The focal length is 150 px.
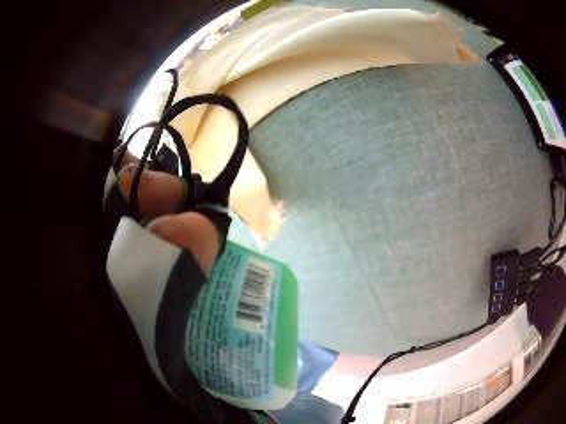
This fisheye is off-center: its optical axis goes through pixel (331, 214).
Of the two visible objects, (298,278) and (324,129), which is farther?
(298,278)

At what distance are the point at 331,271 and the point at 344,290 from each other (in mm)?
33

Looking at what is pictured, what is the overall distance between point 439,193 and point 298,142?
0.437ft

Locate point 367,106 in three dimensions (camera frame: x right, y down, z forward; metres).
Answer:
(0.029, -0.088, 0.095)

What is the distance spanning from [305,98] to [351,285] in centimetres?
20.3

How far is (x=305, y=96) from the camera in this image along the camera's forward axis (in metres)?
0.105

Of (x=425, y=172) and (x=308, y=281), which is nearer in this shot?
(x=425, y=172)

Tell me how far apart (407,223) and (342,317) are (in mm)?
167

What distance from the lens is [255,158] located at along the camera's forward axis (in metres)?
0.143

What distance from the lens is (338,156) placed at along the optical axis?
0.116m

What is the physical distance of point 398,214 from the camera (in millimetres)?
115

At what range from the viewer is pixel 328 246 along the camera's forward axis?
0.146m

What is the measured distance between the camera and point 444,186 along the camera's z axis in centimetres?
9.5

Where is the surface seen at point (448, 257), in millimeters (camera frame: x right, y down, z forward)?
(117, 43, 110)

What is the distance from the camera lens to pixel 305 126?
0.379 ft

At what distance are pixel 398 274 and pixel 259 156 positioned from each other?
0.197 metres

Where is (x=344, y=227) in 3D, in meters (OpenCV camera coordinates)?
(0.011, 0.012, 0.134)

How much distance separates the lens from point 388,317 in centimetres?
15.5

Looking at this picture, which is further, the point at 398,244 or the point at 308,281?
the point at 308,281

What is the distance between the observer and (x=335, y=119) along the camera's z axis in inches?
4.18

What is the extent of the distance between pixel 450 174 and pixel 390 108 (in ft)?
0.240
